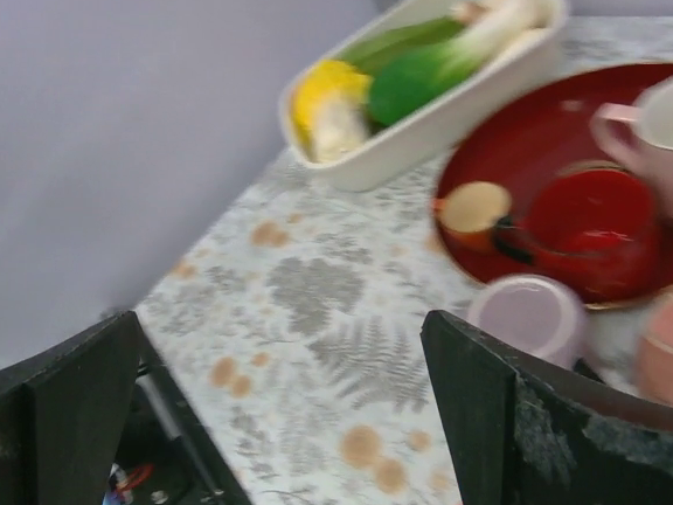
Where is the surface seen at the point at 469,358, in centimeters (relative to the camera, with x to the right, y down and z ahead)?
(3.0, 2.4, 11.8)

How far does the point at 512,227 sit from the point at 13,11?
0.642 meters

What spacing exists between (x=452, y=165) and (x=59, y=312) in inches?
25.17

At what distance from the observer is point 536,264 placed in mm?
457

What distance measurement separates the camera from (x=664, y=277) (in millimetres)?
426

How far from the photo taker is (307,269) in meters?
0.651

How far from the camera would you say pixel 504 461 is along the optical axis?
100 mm

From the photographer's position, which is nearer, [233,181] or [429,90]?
[429,90]

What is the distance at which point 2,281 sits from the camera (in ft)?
2.324

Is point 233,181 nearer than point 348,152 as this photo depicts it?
No

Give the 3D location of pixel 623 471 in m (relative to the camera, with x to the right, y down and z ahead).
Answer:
(0.035, 0.027, 0.066)

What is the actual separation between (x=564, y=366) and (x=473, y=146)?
0.332 meters

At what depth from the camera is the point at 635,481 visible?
6.4 centimetres

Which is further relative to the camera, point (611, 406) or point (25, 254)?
point (25, 254)

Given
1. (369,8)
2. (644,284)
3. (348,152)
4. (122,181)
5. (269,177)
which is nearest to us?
(644,284)

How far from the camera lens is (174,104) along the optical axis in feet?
2.498

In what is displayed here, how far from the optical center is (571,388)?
0.090 metres

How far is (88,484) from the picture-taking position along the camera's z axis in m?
0.105

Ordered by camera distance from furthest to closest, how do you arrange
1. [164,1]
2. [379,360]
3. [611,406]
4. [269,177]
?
[269,177] → [164,1] → [379,360] → [611,406]

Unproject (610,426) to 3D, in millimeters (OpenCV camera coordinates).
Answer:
(36, 23, 69)

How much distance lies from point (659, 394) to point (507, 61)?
37.5cm

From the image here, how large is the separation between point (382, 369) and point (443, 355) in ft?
1.269

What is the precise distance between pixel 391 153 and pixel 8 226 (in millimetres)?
551
